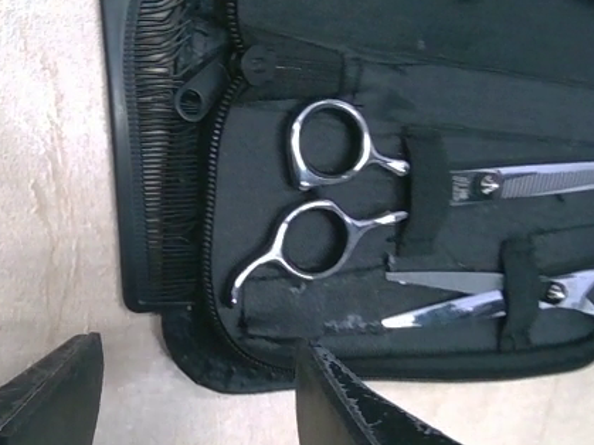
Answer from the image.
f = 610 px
How much farther from the camera is the spot at pixel (236, 281) than the spot at pixel (67, 372)? Roughly is fine. Answer: Approx. 3 inches.
How much farther from the camera is the spot at pixel (444, 278) than the spot at pixel (36, 282)? Roughly is fine. Answer: Approx. 2 inches.
How much farther from the camera is the plain scissors at (566, 291) than the spot at pixel (182, 397)? Roughly is fine. Answer: Approx. 2 inches.
Looking at this photo, what's the depth of the spot at pixel (430, 2)? Roughly is fine. Answer: Approx. 8 inches.
